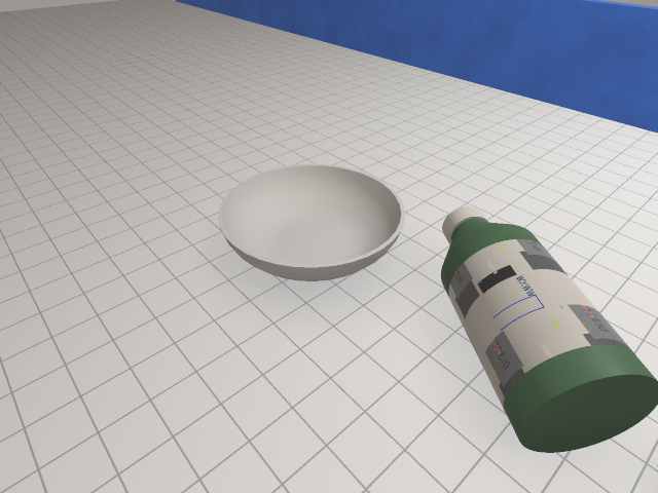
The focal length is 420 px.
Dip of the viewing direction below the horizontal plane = 38°
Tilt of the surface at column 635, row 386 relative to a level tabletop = 90°
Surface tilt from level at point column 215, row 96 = 0°
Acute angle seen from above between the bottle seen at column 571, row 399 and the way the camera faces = 8°
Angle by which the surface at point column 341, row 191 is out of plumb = 39°
